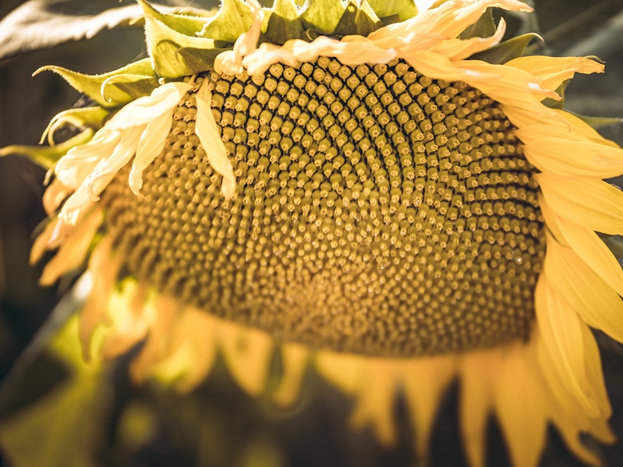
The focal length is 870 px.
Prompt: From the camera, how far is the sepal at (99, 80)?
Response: about 307 millimeters

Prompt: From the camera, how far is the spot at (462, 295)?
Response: about 342 millimeters

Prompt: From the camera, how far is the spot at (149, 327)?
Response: about 417 millimeters

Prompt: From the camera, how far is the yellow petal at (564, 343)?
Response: about 336 millimeters

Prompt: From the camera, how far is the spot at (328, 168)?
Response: about 315 millimeters

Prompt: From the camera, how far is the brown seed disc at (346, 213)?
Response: about 323 millimeters

